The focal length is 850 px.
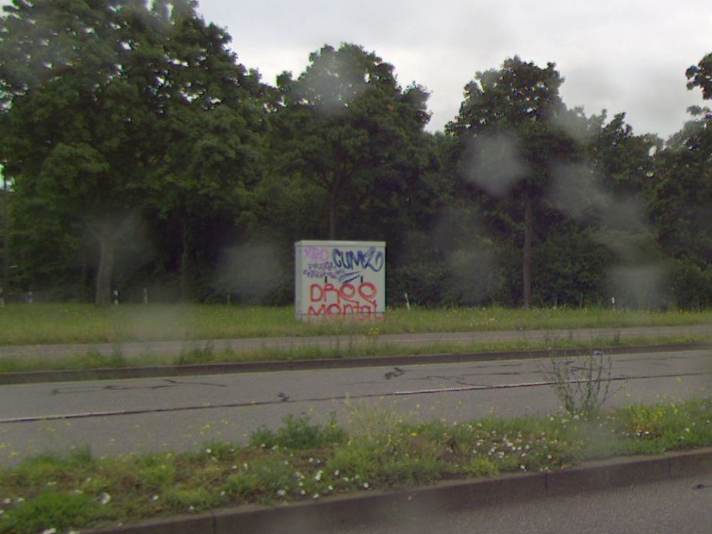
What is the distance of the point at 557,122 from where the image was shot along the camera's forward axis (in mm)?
37475

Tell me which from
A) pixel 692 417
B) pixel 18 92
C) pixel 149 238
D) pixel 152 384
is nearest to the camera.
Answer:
pixel 692 417

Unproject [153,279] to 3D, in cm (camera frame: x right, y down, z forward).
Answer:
(-1320, 78, 6044)

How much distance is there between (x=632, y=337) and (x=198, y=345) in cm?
843

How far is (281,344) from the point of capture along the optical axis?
14.3m

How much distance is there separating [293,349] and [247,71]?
25.0 metres

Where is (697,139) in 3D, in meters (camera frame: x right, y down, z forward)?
(15.25, -5.53, 35.94)

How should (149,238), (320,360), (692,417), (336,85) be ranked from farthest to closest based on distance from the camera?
(149,238)
(336,85)
(320,360)
(692,417)

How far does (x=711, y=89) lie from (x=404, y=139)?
16183mm

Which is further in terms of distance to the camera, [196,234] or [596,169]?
[196,234]

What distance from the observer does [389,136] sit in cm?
4648

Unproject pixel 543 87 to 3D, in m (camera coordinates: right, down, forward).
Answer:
(8.91, -8.21, 39.38)

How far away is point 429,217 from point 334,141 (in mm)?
6435

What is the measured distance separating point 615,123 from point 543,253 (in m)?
16.0

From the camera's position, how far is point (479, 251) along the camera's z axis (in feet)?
139

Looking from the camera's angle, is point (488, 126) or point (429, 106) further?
point (429, 106)

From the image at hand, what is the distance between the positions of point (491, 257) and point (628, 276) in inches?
277

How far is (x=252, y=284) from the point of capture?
5135 centimetres

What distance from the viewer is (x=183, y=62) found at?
37277mm

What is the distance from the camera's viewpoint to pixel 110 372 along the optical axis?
13089 millimetres

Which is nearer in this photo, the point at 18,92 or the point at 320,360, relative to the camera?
the point at 320,360

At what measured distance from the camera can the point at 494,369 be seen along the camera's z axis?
12173 millimetres

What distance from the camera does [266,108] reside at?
1744 inches
